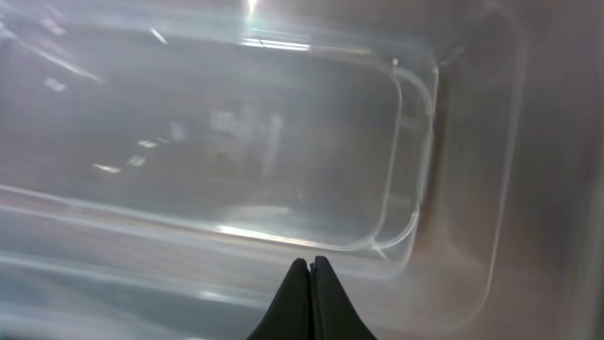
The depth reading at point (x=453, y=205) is 195 millimeters.
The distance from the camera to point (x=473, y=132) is 196 millimeters.
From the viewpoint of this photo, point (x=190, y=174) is 203 millimeters away.
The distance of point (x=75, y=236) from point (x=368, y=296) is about 186 millimeters.
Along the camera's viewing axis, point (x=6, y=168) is 209 millimeters out.
